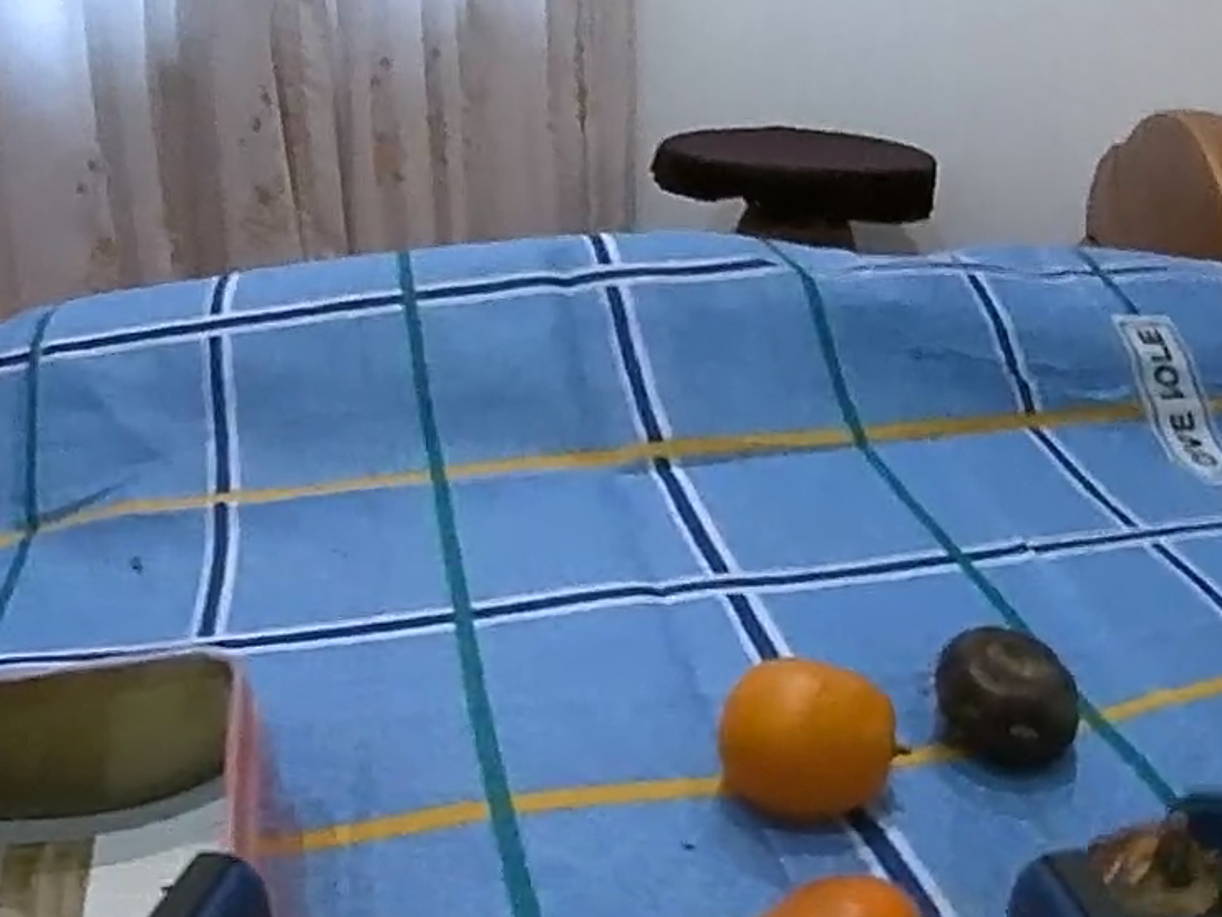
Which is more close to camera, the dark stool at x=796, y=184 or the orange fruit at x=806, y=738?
the orange fruit
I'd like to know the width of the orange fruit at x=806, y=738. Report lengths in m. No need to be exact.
about 0.04 m
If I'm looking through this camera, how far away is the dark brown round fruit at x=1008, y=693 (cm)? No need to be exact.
about 23 cm
